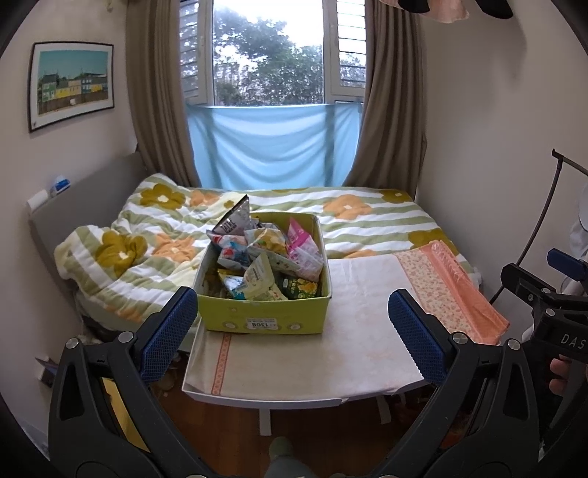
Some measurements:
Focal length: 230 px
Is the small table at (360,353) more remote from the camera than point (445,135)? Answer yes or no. no
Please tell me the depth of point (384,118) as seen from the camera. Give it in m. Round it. 1.5
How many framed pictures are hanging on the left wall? one
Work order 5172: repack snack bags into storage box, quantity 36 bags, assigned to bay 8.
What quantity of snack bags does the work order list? 36 bags
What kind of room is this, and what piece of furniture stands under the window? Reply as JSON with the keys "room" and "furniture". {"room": "bedroom", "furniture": "bed"}
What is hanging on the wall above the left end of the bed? a framed picture
